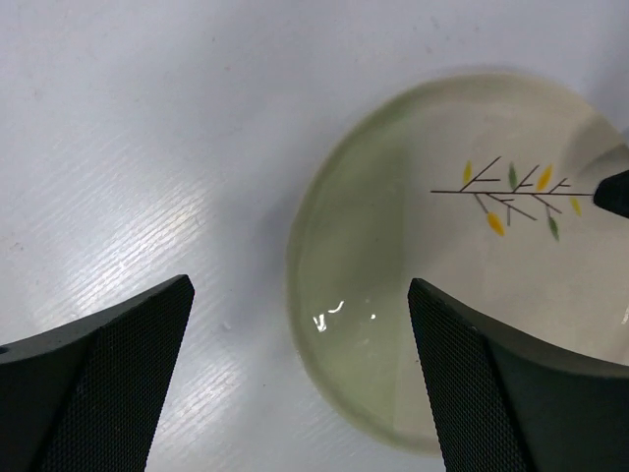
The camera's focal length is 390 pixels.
Assuming the camera doesn't move, which way should the twig drawing near 521,187 be pushed sideways so it sits in the horizontal centre of the image?
[1] right [2] left
2
Can you tell me whether the plate near 457,189 is within 23 centimeters of the gripper's fingertips in a straight line?
[1] Yes [2] No
1
